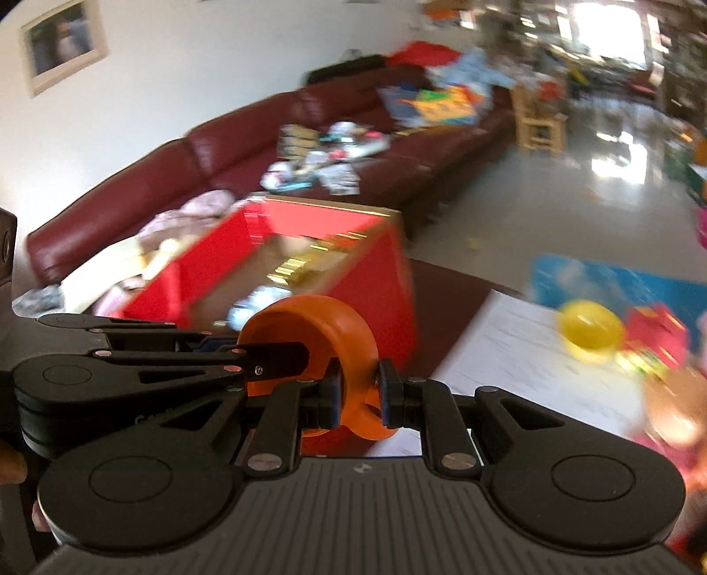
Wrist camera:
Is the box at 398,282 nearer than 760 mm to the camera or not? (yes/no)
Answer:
Yes
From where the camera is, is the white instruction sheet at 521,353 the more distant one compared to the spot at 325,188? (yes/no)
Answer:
No
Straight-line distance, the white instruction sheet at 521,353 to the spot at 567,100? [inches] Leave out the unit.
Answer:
124.3
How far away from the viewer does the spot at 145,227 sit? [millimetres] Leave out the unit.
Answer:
1085
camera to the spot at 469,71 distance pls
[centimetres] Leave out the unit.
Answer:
203.5
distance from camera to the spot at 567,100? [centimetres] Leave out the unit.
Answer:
231.9
